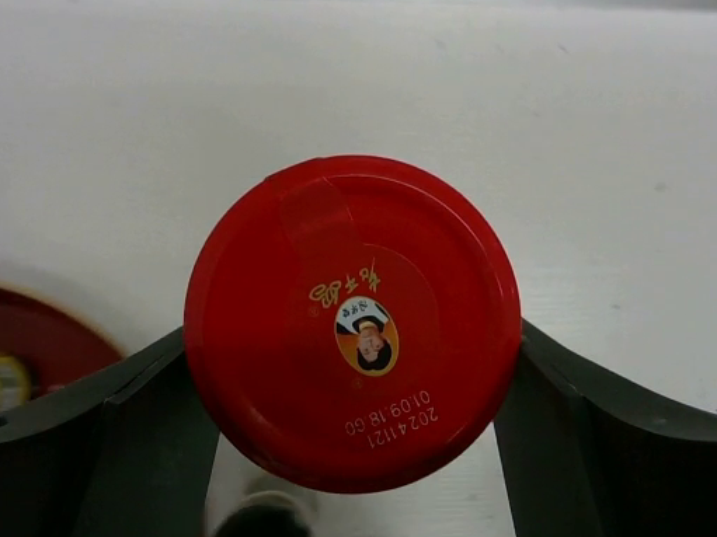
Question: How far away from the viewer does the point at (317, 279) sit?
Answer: 0.108 m

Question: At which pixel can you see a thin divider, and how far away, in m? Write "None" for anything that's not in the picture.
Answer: None

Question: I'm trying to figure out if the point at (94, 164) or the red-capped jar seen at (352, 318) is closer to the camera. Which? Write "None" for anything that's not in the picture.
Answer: the red-capped jar seen at (352, 318)

